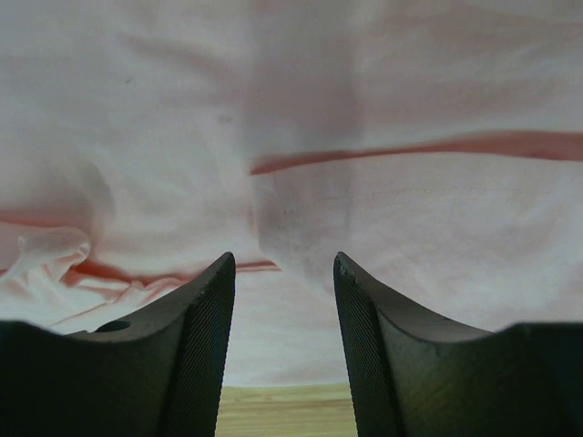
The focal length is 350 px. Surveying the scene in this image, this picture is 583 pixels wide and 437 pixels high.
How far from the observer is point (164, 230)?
0.17 m

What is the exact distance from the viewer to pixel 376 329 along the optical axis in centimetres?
8.3

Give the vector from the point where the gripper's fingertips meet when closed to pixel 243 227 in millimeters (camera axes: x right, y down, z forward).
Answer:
(-20, -15, 25)

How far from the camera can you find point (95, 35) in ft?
0.41

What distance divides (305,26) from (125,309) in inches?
7.11

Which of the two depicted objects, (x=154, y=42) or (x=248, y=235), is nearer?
(x=154, y=42)

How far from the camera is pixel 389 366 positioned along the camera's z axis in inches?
2.83

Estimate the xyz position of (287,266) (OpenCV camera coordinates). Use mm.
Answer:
(0, 26, 189)

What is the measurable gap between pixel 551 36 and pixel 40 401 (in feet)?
0.56

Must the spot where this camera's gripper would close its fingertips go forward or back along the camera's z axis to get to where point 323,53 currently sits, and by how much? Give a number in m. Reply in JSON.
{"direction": "back", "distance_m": 0.021}

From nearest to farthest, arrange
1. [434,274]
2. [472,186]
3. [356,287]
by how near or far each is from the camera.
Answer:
[356,287] → [472,186] → [434,274]

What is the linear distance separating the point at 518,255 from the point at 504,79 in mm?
96

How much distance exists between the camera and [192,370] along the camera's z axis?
84mm

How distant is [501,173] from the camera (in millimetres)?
155

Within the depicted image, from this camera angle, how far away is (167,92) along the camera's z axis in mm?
137

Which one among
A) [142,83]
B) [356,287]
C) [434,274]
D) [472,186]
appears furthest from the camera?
[434,274]

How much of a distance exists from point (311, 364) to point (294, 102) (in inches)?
7.05

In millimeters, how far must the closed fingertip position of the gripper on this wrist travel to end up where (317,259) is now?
41

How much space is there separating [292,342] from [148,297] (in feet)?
0.31

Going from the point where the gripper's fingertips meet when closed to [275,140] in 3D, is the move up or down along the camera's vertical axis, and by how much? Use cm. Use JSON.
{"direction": "up", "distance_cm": 5.2}

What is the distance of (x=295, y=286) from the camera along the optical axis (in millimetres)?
198

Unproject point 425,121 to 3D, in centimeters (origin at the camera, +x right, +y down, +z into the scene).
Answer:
(5.6, -3.9, 14.2)

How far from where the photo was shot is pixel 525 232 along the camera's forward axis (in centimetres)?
17.3

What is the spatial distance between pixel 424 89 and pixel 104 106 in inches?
4.98

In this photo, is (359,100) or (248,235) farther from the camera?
(248,235)

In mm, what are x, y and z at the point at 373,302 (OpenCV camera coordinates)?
(23, 23, 93)
